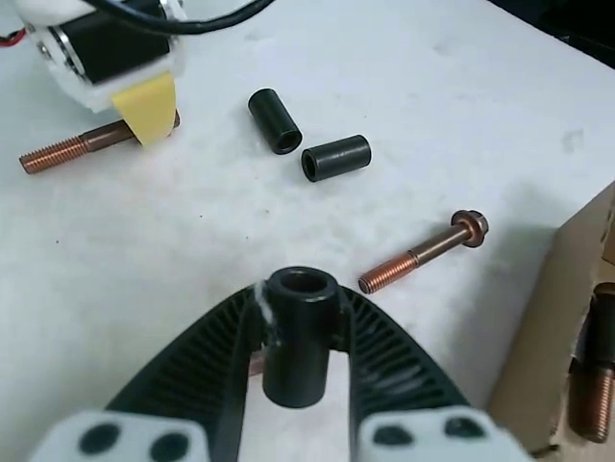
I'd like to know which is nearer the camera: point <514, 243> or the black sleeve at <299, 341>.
black sleeve at <299, 341>

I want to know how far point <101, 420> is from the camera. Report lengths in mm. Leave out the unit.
76

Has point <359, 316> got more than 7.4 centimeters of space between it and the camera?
Yes.

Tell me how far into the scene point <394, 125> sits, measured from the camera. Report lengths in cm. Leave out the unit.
26.9

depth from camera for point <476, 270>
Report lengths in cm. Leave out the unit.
22.1

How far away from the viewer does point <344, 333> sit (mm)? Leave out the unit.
119

